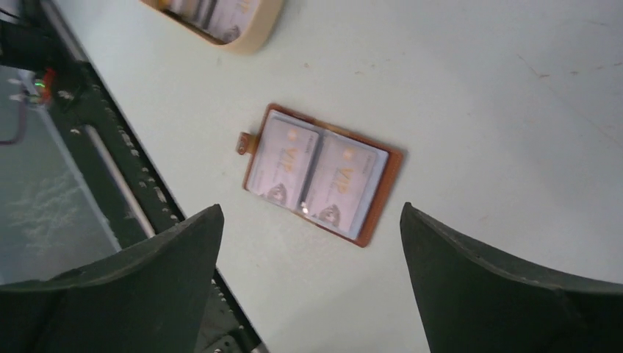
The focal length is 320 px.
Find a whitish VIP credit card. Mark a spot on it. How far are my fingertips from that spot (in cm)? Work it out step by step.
Where the fingertips would meet: pixel (310, 212), depth ≈ 14.9 cm
Whitish VIP credit card: pixel (289, 141), depth ≈ 33.2 cm
Forward = object depth - fingertip depth = 33.2 - 14.9 = 18.3 cm
Right of the fingertips ≈ -2.5 cm
Down from the fingertips ≈ -5.4 cm
Total distance = √(forward² + right² + down²) = √(18.3² + (-2.5)² + (-5.4)²) = 19.2 cm
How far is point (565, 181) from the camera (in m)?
0.253
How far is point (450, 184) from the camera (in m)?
0.287
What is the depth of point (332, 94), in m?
0.324
